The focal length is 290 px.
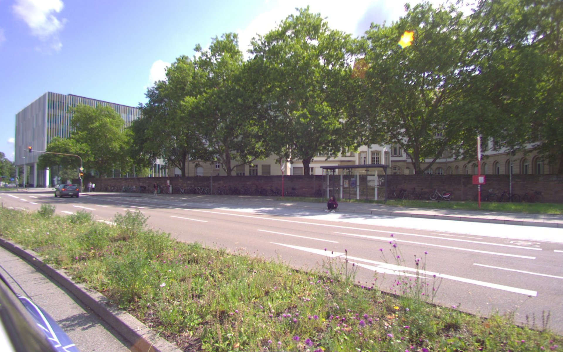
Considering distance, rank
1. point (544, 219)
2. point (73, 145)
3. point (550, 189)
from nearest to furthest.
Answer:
1. point (544, 219)
2. point (550, 189)
3. point (73, 145)

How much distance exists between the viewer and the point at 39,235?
21.8 ft

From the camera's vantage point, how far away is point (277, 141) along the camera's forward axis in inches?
1011

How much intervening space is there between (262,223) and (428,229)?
6130mm

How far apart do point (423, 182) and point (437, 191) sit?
137cm

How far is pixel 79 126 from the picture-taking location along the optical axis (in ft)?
182

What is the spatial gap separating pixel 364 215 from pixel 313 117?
10.3 metres

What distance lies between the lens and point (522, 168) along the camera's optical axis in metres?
39.4

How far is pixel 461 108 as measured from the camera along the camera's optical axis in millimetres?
20174

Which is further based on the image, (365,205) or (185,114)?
(185,114)

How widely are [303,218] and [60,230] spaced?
32.2 feet

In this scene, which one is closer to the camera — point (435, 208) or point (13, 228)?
point (13, 228)

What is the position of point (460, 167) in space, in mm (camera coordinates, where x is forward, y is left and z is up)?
(54759, -34378, 1419)

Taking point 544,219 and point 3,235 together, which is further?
point 544,219

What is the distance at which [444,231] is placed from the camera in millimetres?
9972

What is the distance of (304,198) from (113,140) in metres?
40.5

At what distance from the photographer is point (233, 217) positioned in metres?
13.6

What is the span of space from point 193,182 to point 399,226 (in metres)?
30.3

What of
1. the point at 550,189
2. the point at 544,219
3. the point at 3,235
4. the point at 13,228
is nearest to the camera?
the point at 3,235

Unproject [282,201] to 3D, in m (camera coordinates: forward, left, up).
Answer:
(22.89, -0.45, -2.04)

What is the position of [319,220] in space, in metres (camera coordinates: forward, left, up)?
(13.35, -1.94, -2.03)

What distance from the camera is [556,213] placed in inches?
492

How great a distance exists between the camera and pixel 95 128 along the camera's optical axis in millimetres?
51217
